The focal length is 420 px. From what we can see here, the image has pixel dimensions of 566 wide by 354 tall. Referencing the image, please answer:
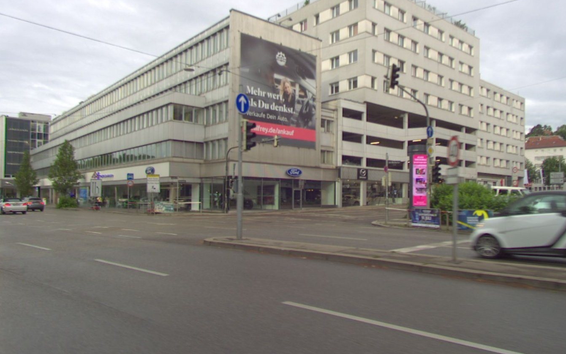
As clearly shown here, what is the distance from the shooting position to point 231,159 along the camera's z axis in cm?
3954

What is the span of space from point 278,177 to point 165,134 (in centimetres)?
1188

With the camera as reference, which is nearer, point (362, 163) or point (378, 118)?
point (362, 163)

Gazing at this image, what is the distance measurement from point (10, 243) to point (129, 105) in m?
49.7

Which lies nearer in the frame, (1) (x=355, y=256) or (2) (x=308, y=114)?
(1) (x=355, y=256)

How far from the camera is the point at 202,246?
12.1m

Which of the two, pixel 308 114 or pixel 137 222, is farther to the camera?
pixel 308 114

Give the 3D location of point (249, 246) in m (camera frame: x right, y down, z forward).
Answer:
(-0.87, 1.77, 11.02)

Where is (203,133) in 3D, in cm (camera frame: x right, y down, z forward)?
(-816, -441, 4388)

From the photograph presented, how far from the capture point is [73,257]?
10.4m

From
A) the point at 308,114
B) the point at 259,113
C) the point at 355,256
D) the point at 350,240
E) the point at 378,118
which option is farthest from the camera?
the point at 378,118

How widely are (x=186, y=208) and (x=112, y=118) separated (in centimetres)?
1788

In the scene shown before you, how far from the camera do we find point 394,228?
72.5 ft

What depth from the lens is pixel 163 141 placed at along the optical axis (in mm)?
42534

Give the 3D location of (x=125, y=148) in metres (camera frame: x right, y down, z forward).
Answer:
(-18.79, -3.29, 50.82)

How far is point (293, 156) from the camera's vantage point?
44515 millimetres

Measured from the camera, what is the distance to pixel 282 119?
4350 centimetres

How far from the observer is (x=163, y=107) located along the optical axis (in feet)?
142

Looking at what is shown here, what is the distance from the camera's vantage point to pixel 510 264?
346 inches

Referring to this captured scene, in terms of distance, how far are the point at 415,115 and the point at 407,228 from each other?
135ft

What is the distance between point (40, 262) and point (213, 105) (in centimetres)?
3410

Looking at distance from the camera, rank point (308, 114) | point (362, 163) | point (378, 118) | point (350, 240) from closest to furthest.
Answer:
point (350, 240) < point (308, 114) < point (362, 163) < point (378, 118)

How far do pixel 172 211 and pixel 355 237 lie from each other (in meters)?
25.1
